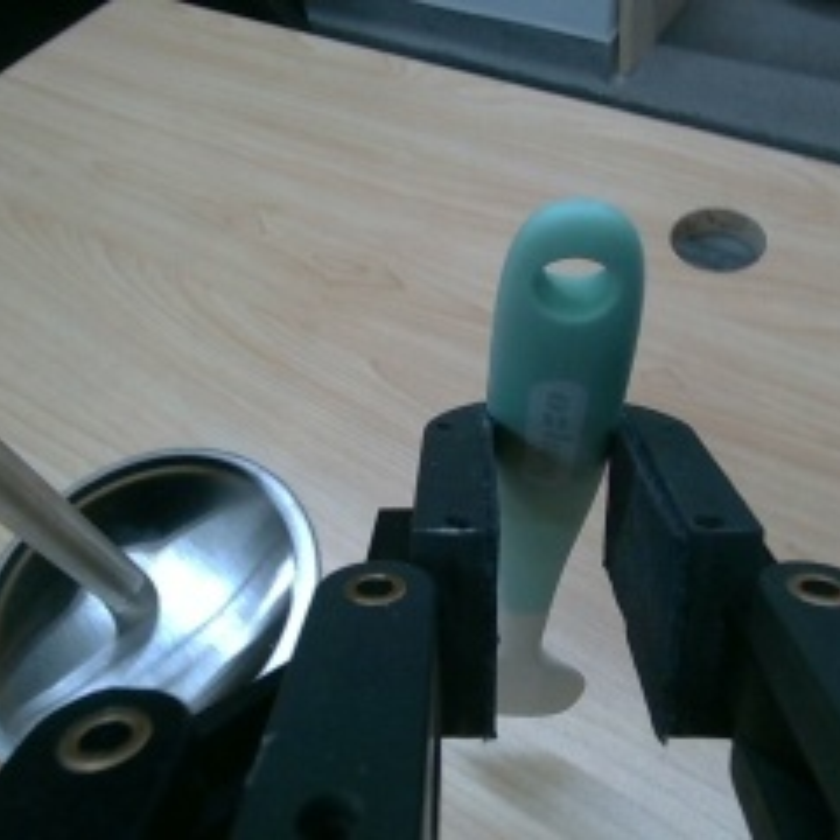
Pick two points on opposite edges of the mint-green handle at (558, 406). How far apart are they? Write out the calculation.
Real span ≈ 1.7 cm
Edge pixels: (489, 398), (617, 413)
Apparent span = √((617 − 489)² + (413 − 398)²) = 129 px
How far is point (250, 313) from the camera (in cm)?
40.7
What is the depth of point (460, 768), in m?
0.27
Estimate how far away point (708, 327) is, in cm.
37.2
